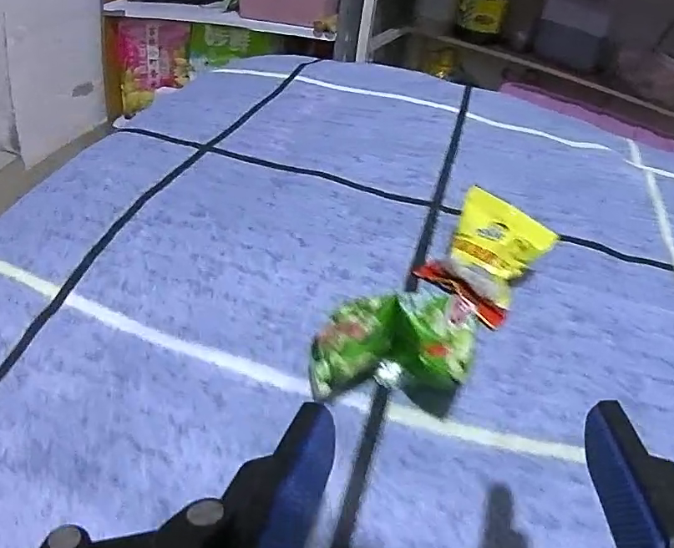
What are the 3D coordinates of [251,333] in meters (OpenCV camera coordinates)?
(-0.038, 0.026, 0.225)

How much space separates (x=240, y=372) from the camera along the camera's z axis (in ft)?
0.683

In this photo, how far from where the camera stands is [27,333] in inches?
8.31

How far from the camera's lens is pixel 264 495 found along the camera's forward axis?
85mm

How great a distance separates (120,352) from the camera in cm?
21.0

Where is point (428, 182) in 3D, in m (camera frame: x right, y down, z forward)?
(0.060, -0.061, 0.337)

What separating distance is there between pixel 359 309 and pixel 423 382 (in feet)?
0.139

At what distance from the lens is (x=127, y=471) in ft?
0.553

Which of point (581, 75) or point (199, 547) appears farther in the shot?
point (581, 75)

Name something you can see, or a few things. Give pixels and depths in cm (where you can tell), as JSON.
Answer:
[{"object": "small red wrapper", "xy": [465, 289]}, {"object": "yellow packet", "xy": [503, 239], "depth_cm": 24.2}, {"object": "blue checked cloth", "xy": [131, 289], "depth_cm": 23.8}, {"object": "crumpled green wrapper", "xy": [394, 343], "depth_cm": 18.4}]

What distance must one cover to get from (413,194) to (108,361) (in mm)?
209

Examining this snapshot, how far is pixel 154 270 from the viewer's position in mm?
250

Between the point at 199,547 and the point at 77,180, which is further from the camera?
the point at 77,180

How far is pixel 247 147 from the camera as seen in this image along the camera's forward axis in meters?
0.352

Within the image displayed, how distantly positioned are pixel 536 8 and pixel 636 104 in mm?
332

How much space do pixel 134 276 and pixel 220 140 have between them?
0.487ft

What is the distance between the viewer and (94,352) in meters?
0.208

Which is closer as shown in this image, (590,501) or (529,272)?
(590,501)
